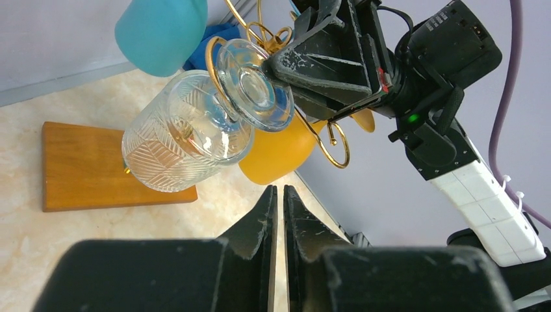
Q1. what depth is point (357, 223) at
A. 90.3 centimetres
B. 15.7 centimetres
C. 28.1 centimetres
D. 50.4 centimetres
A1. A

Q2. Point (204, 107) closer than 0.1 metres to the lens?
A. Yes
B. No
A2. B

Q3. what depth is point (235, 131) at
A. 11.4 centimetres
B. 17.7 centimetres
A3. B

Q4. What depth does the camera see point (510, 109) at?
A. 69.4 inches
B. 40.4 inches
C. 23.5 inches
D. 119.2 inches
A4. C

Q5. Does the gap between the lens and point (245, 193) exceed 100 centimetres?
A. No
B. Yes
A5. A

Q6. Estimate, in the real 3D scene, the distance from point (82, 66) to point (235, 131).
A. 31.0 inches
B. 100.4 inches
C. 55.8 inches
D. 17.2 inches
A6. D

